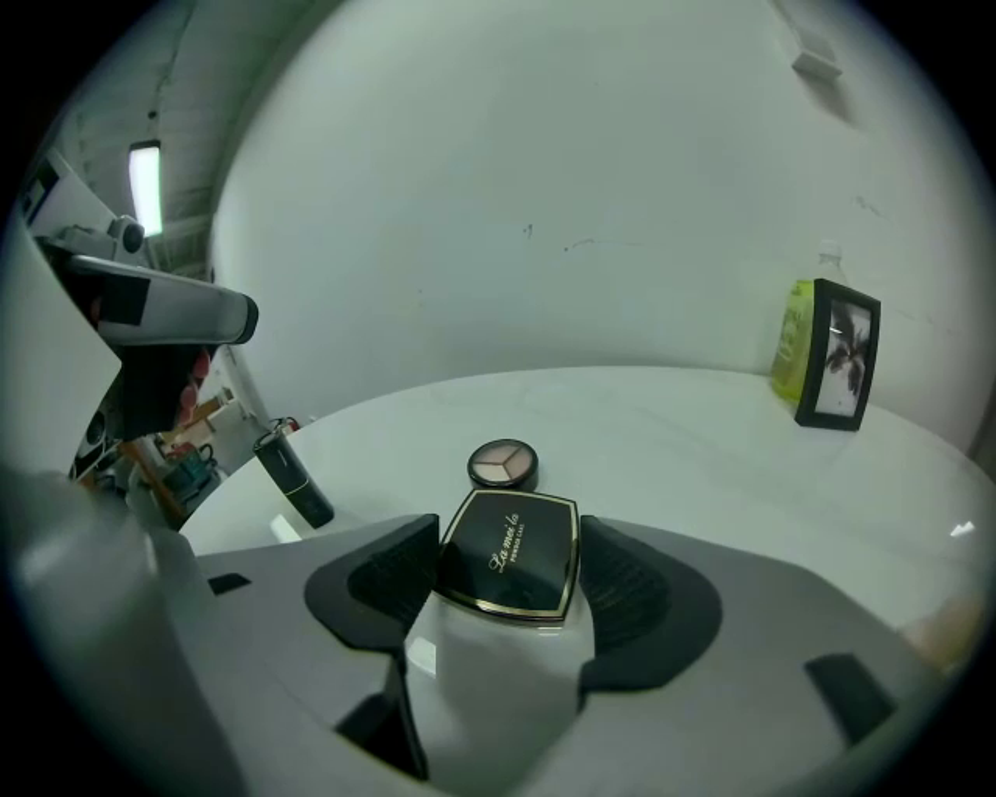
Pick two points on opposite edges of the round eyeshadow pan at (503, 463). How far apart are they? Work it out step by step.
Real size ≈ 5.0 cm
Edge pixels: (467, 463), (537, 463)
Size in pixels = 537 − 467 = 70 px
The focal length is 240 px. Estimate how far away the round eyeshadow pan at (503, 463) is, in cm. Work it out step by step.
Depth = focal length × real size ÷ size in pixels = 240 × 5.0 ÷ 70 = 17.1 cm
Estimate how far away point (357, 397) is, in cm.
72.9
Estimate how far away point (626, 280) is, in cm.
30.3
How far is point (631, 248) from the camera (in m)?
0.28
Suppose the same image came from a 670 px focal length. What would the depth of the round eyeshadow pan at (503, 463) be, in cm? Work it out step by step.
Depth = focal length × real size ÷ size in pixels = 670 × 5.0 ÷ 70 = 47.9 cm
